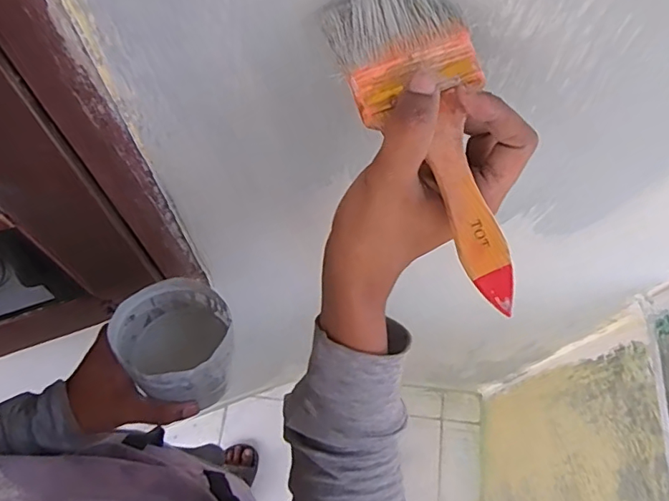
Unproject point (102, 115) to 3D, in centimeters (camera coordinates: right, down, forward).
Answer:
(-16.0, -9.3, 35.5)

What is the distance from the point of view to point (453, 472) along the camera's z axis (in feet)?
4.64

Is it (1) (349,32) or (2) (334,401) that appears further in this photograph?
(2) (334,401)

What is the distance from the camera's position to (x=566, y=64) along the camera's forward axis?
0.33 meters

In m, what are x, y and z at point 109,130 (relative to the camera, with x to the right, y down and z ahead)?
(-0.161, -0.086, 0.369)

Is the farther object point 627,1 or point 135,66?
point 135,66

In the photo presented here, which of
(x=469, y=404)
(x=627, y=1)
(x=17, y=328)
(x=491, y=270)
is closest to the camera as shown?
(x=491, y=270)

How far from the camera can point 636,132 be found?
39.3 centimetres

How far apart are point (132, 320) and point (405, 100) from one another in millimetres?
301

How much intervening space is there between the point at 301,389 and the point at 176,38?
0.776 ft

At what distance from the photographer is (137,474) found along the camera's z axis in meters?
0.45

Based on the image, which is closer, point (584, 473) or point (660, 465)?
point (660, 465)

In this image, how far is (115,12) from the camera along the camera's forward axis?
286mm

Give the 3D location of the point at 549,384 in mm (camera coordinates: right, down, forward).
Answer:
(438, 273, 1051)

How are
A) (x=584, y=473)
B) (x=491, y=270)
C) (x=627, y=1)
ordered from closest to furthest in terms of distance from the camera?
(x=491, y=270), (x=627, y=1), (x=584, y=473)

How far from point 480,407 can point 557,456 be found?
0.44 m

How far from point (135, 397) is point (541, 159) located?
0.40 metres

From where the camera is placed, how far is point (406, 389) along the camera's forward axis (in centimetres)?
145.0

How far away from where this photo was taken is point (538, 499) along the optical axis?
1.04 meters

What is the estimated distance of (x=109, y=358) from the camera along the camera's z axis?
1.448ft

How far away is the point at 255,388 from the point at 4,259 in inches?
35.83

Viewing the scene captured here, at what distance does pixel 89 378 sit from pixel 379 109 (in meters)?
0.34

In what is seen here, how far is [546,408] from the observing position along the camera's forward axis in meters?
1.06
